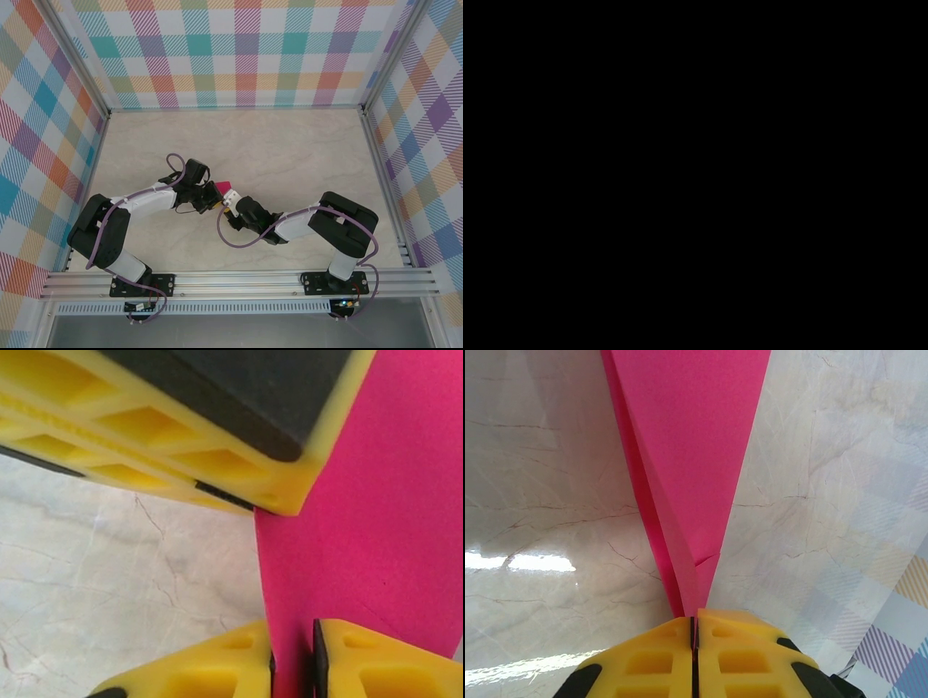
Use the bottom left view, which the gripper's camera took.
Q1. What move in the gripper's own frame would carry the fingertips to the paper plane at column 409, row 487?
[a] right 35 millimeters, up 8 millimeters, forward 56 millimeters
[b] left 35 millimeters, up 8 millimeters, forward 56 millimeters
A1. [a]

